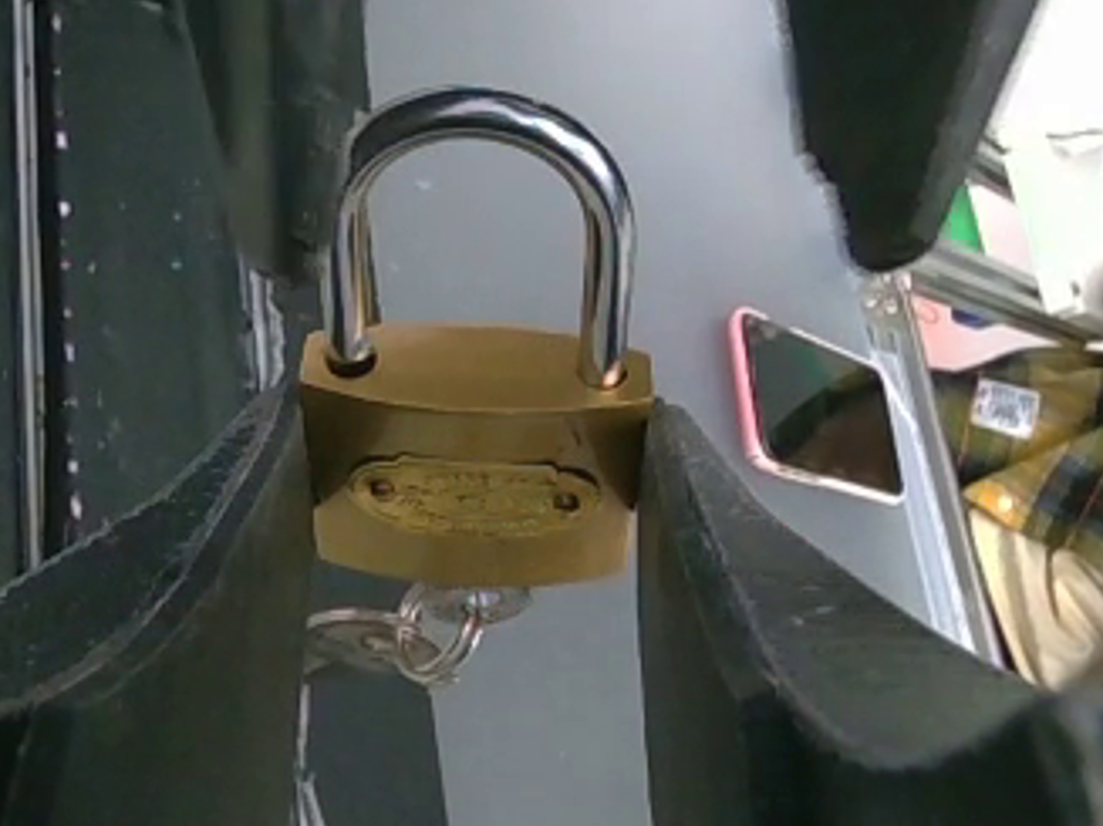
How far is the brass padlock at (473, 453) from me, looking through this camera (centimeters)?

13.9 centimeters.

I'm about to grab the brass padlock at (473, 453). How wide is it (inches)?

1.3 inches.

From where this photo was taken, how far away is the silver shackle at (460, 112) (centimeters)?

13.4 centimeters.

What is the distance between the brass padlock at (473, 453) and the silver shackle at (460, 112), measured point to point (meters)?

0.036 meters.

